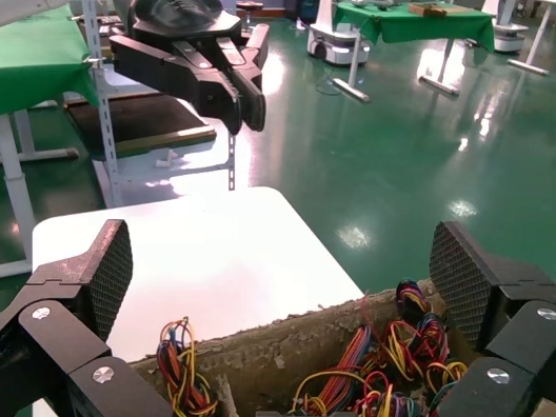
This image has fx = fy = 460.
- So which is further, the surface at x=405, y=200 or the surface at x=336, y=140?
= surface at x=336, y=140
- Q: distance between the surface at x=521, y=216 and the surface at x=395, y=155, in feet?
= 2.3
- At what distance from the camera does the surface at x=319, y=160 appear, in feet?
= 8.0
- The surface at x=332, y=120: more than 20 feet from the lens or not?
= Nope.
- Looking at this photo, what's the depth of the surface at x=521, y=216, in feet?
= 7.1
